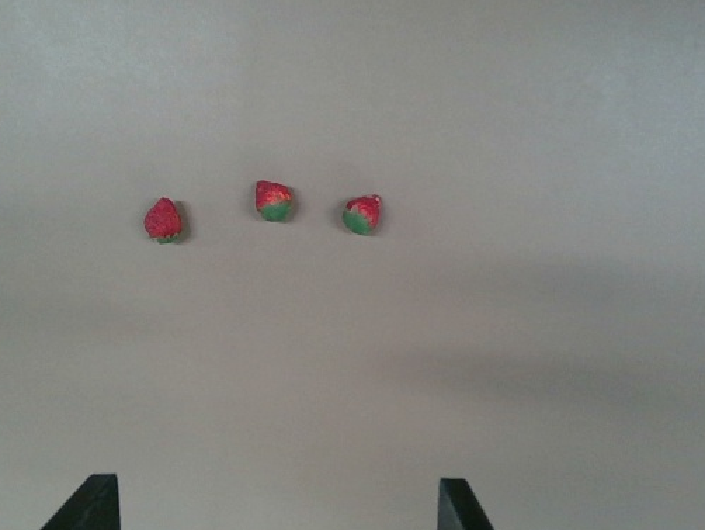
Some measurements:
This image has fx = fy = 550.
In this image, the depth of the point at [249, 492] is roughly 54.6 centimetres.
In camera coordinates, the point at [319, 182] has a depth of 47.8 centimetres.
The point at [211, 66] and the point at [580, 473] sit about 51.5 centimetres from each other.
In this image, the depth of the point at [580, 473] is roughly 54.2 centimetres.
